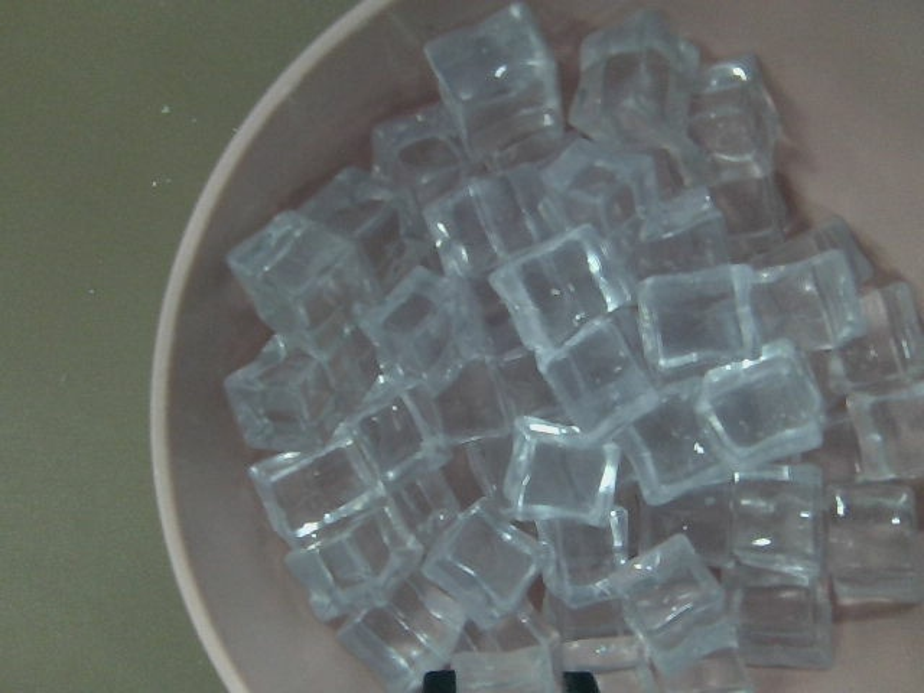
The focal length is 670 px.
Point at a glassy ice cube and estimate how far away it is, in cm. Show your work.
Location: (698, 325)
Opposite edges: (640, 329), (751, 312)
Apparent size = sqrt((751 - 640)^2 + (329 - 312)^2) = 112 px
Actual size: about 2.7 cm
Depth = focal length * actual size / apparent size = 670 * 2.7 / 112 = 16.2 cm
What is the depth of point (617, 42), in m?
0.151
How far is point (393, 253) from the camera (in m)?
0.158
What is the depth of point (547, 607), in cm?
17.4
